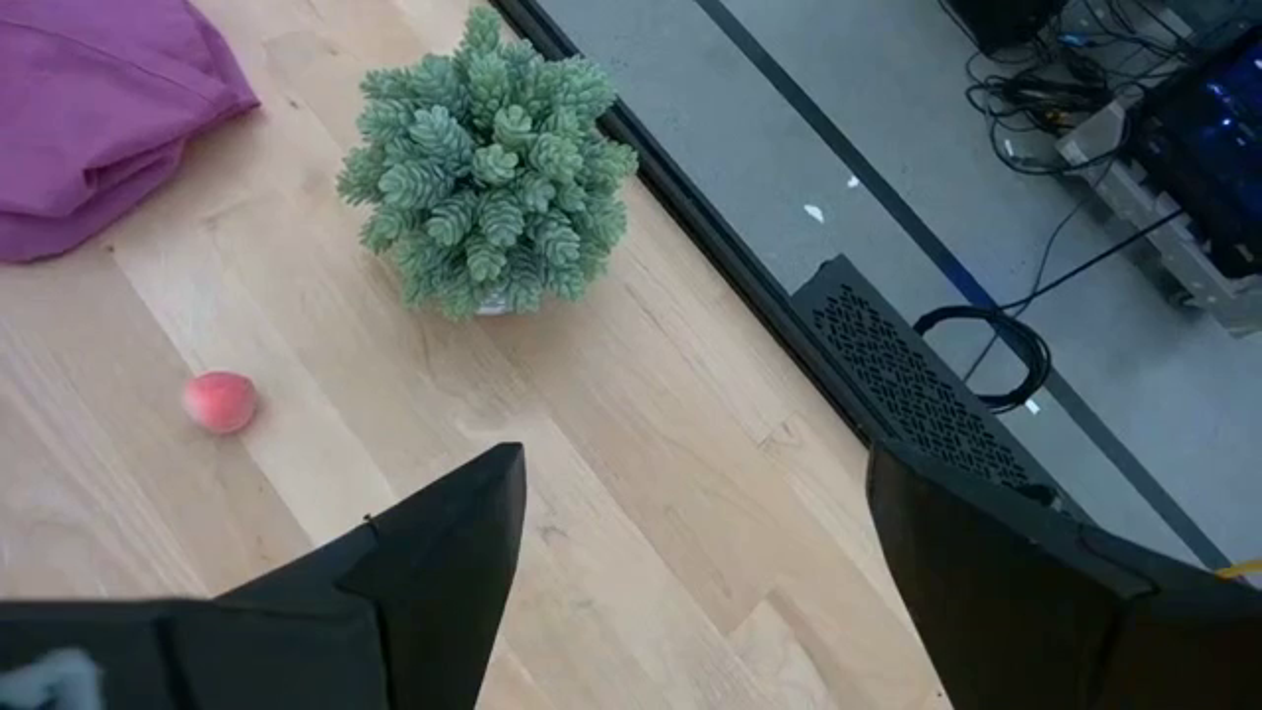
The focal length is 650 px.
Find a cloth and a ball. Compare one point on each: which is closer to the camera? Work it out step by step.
Cloth: pixel (121, 71), depth ≈ 36.5 cm
Ball: pixel (221, 397), depth ≈ 33.0 cm
Comparison: 33.0 < 36.5
Closer: ball
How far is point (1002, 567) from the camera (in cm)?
7.3
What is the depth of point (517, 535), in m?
0.102
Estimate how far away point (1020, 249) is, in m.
1.734
